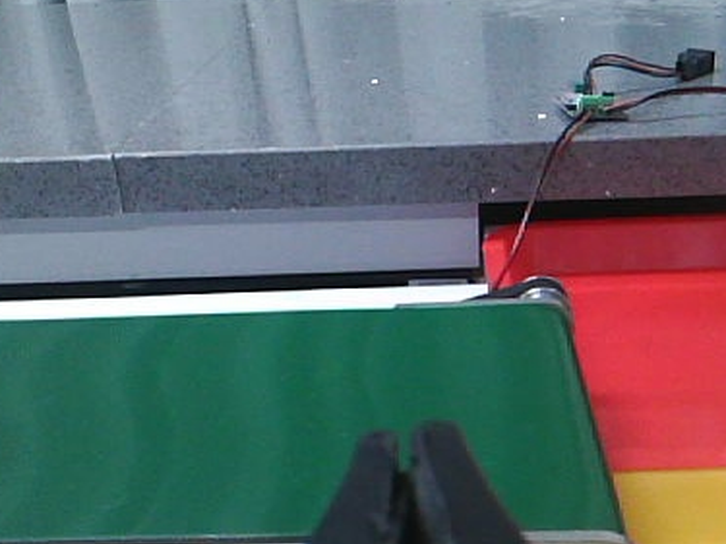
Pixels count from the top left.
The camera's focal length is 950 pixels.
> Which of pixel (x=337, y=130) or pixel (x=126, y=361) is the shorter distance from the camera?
pixel (x=126, y=361)
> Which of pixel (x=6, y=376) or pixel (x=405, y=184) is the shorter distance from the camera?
pixel (x=6, y=376)
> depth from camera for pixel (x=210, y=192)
584 millimetres
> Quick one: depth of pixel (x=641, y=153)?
546 millimetres
